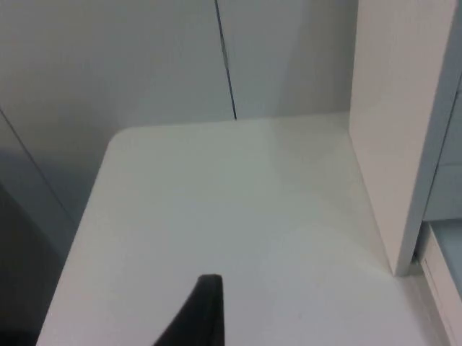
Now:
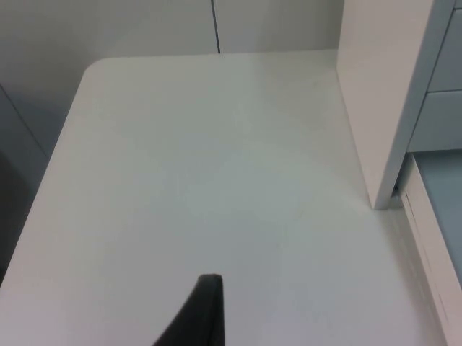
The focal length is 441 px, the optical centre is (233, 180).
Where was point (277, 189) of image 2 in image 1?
[296, 254]
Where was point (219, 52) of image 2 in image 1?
[235, 119]
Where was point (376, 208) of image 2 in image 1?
[397, 275]
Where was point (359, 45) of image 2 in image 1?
[369, 114]
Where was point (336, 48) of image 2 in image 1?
[347, 111]
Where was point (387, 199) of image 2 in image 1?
[407, 264]
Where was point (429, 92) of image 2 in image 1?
[440, 165]
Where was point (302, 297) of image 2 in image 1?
out of view
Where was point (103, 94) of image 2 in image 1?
[126, 161]
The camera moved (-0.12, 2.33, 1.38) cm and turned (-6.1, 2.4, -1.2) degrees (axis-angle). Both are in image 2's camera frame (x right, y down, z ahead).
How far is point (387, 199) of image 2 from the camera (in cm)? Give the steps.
Same point in image 1: (407, 264)
Lens distortion: small
Corrected for the turn = (407, 264) rotated by (6.1, -2.4, 1.2) degrees = (382, 219)
Shift in y = 219 - 199 = 20 px
Pixels from centre = 219 - 180 = 39 px
Depth = (focal length * move down - pixels from centre * move ahead) / shift = (441 * 2.33 - 39 * 1.38) / 20 = (1027.53 - 53.82) / 20 = 973.71 / 20 = 48.7 cm
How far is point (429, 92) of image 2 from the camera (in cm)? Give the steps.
Same point in image 1: (440, 165)
Lens distortion: small
Corrected for the turn = (440, 165) rotated by (6.1, -2.4, 1.2) degrees = (420, 122)
Shift in y = 122 - 92 = 30 px
Pixels from centre = 122 - 180 = -58 px
Depth = (focal length * move down - pixels from centre * move ahead) / shift = (441 * 2.33 - (-58) * 1.38) / 30 = (1027.53 - (-80.04)) / 30 = 1107.57 / 30 = 36.9 cm
